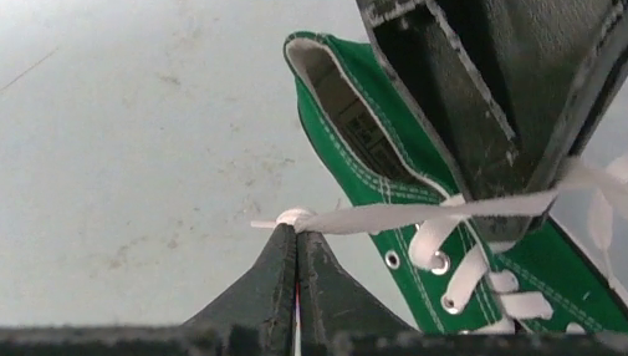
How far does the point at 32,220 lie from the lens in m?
0.343

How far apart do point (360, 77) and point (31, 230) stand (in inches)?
9.58

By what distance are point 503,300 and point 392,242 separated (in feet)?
0.173

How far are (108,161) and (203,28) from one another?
10.2cm

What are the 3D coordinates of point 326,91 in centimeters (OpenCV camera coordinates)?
(0.5, -3.8, 23.3)

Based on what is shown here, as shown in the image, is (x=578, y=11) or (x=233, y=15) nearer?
(x=578, y=11)

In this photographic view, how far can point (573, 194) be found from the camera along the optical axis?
0.265 m

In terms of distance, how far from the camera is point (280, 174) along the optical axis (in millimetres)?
304

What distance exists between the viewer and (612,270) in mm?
256

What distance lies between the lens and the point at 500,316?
0.210 m

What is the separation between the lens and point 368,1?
0.483 ft

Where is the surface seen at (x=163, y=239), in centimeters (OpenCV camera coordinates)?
(-9.0, 3.7, 31.8)

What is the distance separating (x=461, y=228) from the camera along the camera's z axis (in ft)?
0.678

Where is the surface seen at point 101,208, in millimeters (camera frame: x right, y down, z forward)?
(-133, 19, 331)

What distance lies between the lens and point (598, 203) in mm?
256

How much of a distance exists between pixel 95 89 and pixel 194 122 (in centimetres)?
7.7

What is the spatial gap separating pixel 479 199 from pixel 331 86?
3.66 inches

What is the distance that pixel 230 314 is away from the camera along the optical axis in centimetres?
8.6

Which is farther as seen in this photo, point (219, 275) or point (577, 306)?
point (219, 275)

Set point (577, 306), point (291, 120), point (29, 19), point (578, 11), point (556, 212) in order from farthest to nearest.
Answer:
point (29, 19), point (291, 120), point (556, 212), point (577, 306), point (578, 11)

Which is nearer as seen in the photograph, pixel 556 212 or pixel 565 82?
pixel 565 82

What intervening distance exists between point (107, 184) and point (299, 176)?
125 mm

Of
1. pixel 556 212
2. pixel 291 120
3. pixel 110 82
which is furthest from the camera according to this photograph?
pixel 110 82
